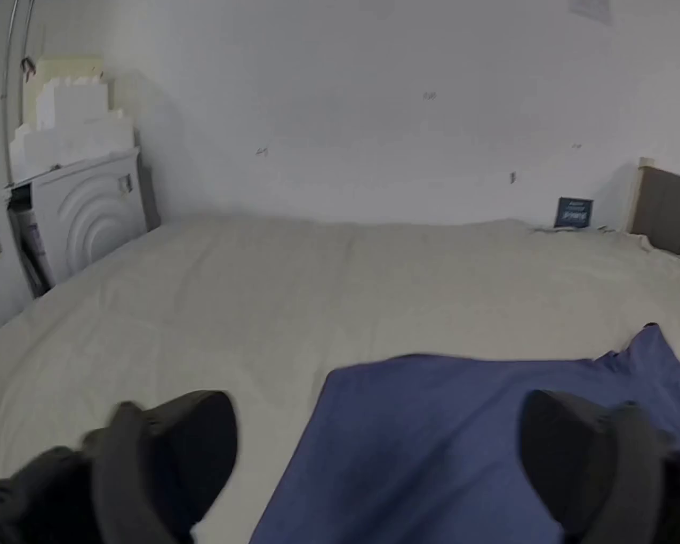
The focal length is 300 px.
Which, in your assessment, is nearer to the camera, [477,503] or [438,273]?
[477,503]

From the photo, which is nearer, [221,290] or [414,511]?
[414,511]

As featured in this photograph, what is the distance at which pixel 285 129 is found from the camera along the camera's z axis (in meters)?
1.068

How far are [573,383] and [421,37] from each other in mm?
1104

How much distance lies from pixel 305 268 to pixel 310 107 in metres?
0.650

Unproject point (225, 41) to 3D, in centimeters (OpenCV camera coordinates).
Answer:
(-49.6, -90.5, 93.5)

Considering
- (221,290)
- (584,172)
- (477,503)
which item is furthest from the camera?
(584,172)

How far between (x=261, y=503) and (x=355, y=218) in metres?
1.025

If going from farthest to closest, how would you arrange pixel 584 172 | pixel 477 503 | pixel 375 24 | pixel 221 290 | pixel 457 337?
pixel 584 172
pixel 375 24
pixel 221 290
pixel 457 337
pixel 477 503

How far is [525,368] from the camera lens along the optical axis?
388 mm

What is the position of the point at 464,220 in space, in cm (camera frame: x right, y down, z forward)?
(47.7, -19.7, 108.8)

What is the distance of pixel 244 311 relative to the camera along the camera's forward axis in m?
0.589

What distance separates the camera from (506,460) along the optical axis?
0.279m

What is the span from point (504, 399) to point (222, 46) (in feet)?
4.674

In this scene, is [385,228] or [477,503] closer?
[477,503]

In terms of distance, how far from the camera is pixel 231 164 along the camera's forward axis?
117.3 centimetres

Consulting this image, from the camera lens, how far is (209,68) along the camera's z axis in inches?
39.26

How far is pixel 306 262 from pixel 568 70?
117.6 cm

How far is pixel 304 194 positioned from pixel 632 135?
4.695ft

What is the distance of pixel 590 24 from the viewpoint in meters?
0.602

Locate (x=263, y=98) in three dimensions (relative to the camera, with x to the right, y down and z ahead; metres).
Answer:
(-0.313, -0.660, 1.026)

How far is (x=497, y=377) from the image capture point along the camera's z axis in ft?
1.262

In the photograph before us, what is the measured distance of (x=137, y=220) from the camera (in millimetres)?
1174
